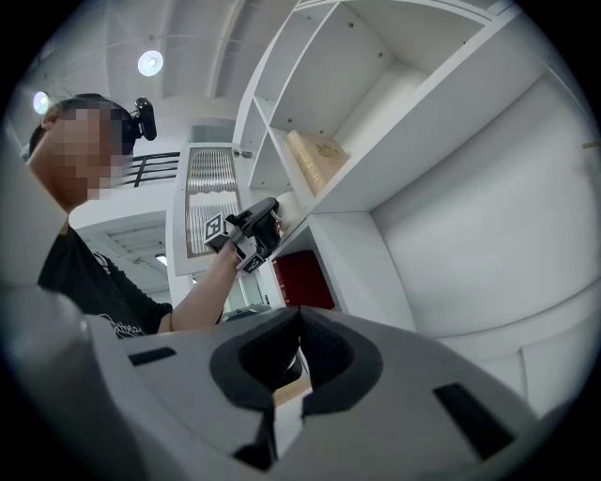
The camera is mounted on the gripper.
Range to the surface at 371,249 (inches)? around 12.3 in
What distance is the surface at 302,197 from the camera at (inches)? around 10.9 in
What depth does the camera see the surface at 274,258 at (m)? around 0.444 m
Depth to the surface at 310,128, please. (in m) around 0.395 m
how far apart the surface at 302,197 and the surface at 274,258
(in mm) around 238 mm
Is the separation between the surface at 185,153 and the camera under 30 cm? no
